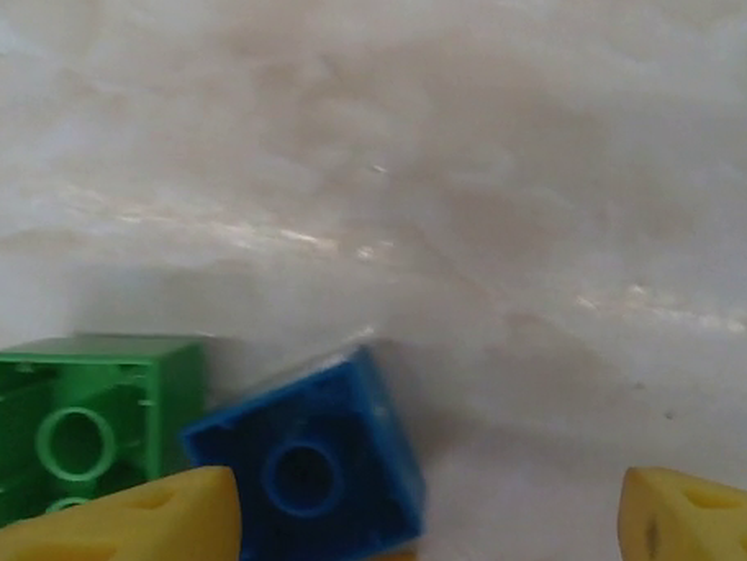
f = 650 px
If you reflected this image in a mirror held along its side edge, would the reflection show the small green plastic brick located at x=86, y=412 to the left or right of the small blue studded plastic brick located at x=318, y=453? -> Right.
If a laser pointer held at the small green plastic brick located at x=86, y=412 put its dot on the small blue studded plastic brick located at x=318, y=453, in which direction across the image was it shining, right or left? -> Right.
